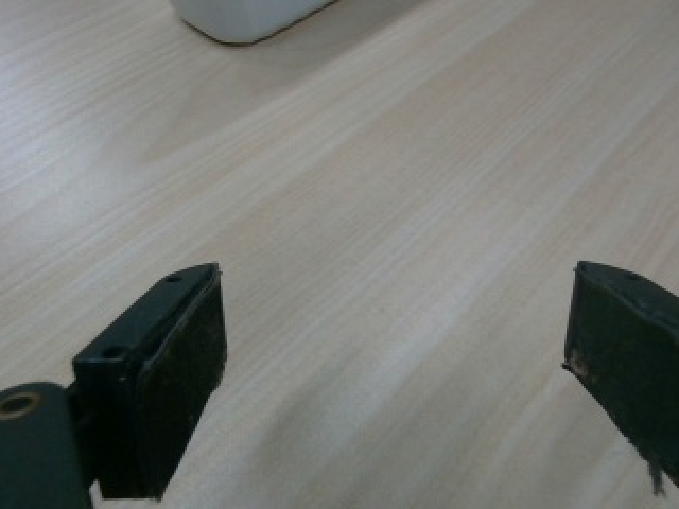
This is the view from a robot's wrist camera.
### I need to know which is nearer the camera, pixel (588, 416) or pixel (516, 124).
pixel (588, 416)

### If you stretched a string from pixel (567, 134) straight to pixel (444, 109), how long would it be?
49 millimetres

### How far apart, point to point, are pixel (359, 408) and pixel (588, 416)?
60 millimetres

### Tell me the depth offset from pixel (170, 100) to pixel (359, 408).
-84 millimetres

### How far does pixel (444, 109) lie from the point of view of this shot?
190 millimetres

